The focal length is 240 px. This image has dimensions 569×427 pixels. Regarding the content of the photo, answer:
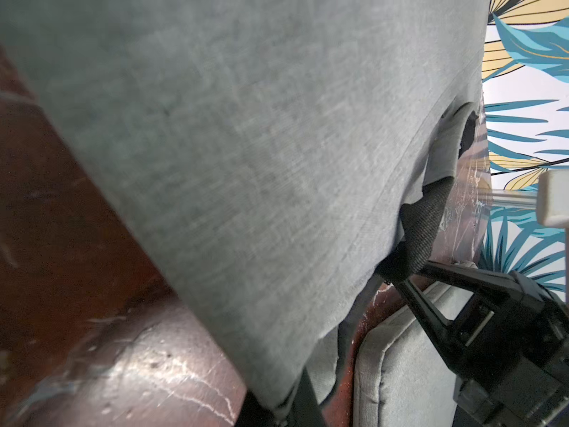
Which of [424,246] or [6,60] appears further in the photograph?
[424,246]

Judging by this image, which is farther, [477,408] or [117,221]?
[477,408]

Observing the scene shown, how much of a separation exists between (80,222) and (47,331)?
3.3 centimetres

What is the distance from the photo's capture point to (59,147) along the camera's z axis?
6.9 centimetres

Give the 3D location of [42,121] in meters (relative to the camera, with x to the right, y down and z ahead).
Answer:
(-0.069, -0.025, 0.066)

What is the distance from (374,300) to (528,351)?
0.11 metres

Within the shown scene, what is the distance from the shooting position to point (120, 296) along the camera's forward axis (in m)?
0.09

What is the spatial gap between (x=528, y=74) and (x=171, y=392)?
2.136 ft

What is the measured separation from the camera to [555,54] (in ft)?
1.28

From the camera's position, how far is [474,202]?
0.53 m

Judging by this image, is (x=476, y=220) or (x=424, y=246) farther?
(x=476, y=220)

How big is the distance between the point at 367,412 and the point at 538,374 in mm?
133

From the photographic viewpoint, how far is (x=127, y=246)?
0.277 ft

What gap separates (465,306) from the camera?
0.559 ft

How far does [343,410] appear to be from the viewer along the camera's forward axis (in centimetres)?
21.8

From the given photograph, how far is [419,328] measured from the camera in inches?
9.38

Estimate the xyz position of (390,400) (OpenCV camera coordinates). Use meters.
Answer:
(0.088, 0.145, 0.201)

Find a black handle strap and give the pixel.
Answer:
(422, 222)
